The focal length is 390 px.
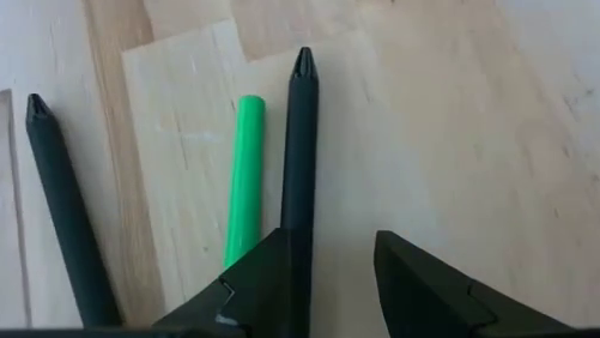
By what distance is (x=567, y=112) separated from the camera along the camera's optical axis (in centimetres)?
10.6

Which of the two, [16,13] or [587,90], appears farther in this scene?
[16,13]

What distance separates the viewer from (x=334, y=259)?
10.0cm

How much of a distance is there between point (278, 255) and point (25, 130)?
0.304 feet

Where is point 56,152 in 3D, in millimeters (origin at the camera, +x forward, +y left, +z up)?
(115, 73, 5)

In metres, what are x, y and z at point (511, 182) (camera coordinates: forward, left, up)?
(0.103, -0.057, -0.004)

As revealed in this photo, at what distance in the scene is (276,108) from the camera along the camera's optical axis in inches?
4.50

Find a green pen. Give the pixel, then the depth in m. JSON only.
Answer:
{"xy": [244, 175], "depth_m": 0.106}

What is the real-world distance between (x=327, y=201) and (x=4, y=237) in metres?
0.096

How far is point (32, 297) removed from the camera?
0.107 meters

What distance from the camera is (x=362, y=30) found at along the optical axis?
0.117m

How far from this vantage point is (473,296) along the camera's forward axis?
0.221 ft

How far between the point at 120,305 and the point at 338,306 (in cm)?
6.0

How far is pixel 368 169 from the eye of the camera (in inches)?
4.22

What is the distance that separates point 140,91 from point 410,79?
0.266 feet

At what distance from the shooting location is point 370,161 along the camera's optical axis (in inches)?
4.25
